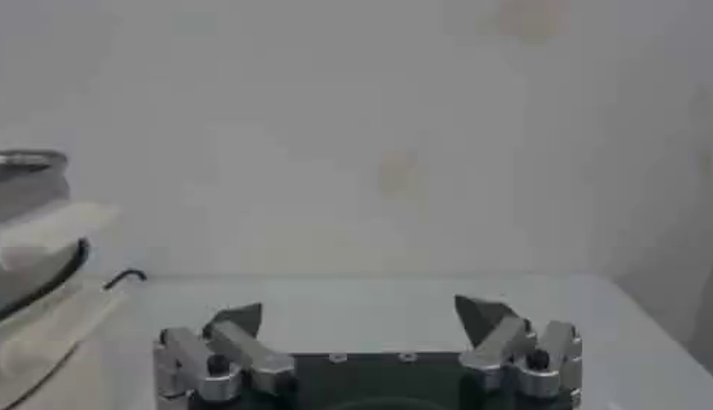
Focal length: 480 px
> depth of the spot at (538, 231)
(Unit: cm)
63cm.
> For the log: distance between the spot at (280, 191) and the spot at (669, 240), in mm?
505mm.
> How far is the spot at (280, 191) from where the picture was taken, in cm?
63cm.
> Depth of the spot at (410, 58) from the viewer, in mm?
567mm.
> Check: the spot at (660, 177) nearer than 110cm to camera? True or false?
True.
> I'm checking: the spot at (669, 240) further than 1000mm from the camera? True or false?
False.
